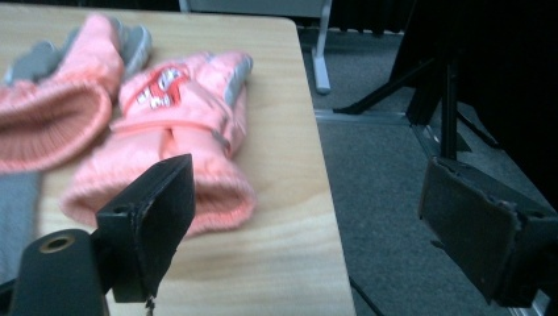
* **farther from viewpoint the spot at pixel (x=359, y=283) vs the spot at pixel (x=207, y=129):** The spot at pixel (x=359, y=283)
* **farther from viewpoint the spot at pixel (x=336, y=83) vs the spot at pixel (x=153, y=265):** The spot at pixel (x=336, y=83)
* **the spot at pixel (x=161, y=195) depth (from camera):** 0.073 m
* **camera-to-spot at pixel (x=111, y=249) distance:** 0.062 m
